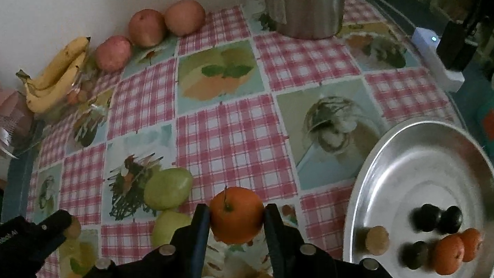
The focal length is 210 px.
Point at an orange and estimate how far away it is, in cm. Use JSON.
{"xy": [236, 210], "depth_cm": 11.2}
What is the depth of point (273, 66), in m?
0.259
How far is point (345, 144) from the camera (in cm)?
19.9
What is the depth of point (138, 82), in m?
0.315
